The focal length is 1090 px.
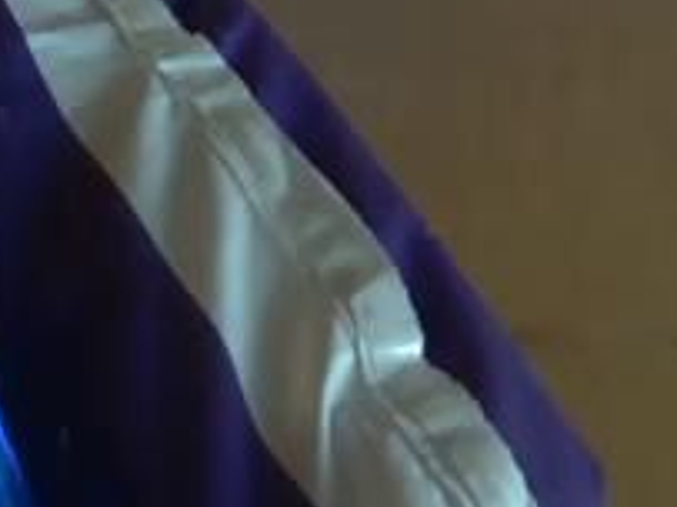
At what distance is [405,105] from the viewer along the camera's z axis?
0.26 metres

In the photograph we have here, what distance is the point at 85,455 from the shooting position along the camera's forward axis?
10.1 cm

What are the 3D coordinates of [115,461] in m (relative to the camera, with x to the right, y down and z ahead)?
(-0.021, 0.020, 0.100)

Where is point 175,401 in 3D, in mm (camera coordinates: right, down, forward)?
(-16, 14, 102)

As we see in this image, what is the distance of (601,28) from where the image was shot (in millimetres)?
250

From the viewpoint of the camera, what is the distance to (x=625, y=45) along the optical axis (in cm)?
25.1

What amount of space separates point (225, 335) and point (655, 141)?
178 millimetres

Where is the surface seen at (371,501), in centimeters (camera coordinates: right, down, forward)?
(0.3, 2.3, 9.7)

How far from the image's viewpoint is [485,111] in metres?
0.26

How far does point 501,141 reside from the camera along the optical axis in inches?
10.30

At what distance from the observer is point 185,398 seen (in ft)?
0.34

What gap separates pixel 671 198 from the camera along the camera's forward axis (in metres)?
0.27

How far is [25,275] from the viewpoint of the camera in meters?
0.11
